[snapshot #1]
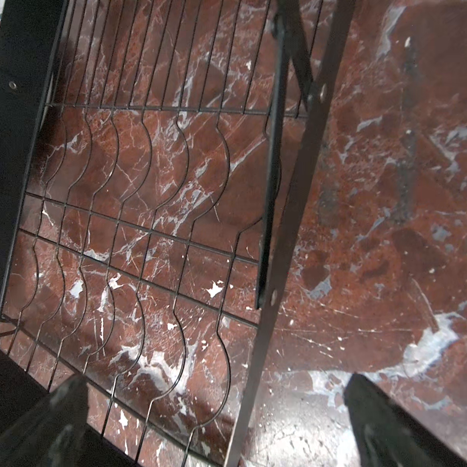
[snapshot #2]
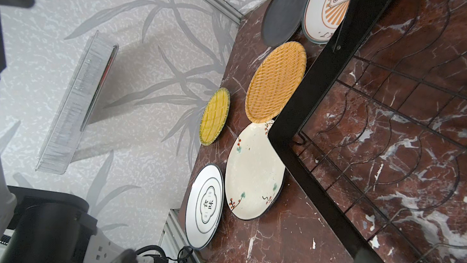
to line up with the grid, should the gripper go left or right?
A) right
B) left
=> A)
